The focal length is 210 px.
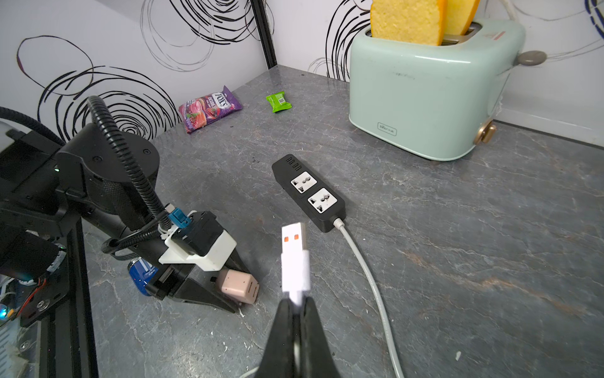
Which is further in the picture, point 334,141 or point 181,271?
point 334,141

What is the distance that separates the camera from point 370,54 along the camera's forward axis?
1.084ft

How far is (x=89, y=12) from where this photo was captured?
492 millimetres

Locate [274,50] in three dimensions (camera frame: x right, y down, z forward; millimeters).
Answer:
(-83, -485, 799)

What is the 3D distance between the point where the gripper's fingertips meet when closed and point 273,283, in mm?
214

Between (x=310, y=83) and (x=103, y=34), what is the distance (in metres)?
0.537

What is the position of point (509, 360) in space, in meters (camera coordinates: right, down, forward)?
(0.207, 0.155, 0.204)

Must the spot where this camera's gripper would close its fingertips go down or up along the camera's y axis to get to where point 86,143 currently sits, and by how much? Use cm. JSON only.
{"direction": "up", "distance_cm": 8.6}

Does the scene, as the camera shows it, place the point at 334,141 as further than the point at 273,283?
Yes

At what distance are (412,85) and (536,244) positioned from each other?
0.244 m

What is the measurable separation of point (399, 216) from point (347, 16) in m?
0.493

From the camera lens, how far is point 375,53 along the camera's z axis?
1.061 ft

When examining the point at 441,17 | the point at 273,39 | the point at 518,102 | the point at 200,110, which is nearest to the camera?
the point at 441,17

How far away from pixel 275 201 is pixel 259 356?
211 millimetres

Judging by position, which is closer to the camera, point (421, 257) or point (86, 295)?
point (421, 257)

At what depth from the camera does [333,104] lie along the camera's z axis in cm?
54.4

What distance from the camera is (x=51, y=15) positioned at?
45.9cm

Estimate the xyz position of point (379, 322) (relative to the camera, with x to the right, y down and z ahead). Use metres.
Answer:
(0.096, 0.144, 0.242)

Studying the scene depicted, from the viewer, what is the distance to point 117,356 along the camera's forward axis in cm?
27.5

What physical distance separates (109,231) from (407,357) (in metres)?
0.345

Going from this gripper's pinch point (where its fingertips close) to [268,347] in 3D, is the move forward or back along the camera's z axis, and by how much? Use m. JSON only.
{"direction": "back", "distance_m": 0.028}

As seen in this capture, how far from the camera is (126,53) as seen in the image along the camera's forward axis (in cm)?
56.2

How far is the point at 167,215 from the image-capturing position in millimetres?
203

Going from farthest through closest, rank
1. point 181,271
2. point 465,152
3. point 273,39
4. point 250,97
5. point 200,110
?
1. point 273,39
2. point 250,97
3. point 200,110
4. point 465,152
5. point 181,271

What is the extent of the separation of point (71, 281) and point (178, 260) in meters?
0.300

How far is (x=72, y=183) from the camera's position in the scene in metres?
0.194

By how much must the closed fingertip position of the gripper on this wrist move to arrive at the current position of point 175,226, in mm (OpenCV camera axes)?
(-117, -16, 108)
